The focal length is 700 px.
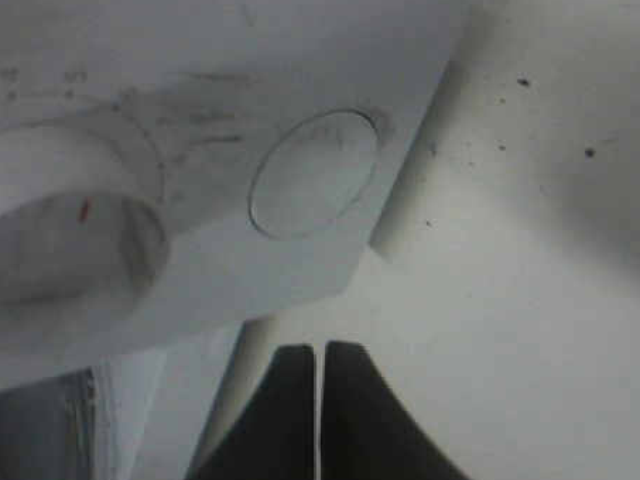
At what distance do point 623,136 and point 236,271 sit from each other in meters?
0.089

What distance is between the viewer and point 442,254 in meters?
0.192

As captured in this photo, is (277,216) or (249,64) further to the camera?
(277,216)

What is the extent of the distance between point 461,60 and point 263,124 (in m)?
0.066

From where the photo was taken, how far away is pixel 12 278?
10.7 centimetres

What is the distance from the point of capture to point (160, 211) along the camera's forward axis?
13.7cm

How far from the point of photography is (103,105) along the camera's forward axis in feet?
0.378

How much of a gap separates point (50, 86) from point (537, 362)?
4.94 inches

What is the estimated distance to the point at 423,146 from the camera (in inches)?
7.56

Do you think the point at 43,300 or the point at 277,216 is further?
the point at 277,216

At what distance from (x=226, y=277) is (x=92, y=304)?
46 millimetres

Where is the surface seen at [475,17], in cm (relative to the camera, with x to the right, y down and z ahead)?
(3.8, -5.5, 17.3)

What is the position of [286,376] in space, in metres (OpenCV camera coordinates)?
(-0.005, 0.020, 0.103)

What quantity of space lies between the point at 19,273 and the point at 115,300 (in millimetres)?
19

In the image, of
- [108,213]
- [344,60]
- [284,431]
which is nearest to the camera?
[284,431]

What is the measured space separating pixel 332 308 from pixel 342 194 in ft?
0.231

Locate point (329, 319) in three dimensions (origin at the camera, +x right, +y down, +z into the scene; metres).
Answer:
(0.003, 0.026, 0.232)

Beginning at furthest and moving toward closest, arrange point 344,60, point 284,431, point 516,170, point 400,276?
point 400,276 > point 516,170 > point 344,60 > point 284,431

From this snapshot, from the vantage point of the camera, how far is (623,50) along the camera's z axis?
14.5cm

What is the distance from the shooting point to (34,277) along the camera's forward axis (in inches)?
4.32

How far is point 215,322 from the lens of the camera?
0.565 feet

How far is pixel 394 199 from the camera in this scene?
20.3 cm

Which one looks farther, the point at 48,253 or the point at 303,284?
the point at 303,284
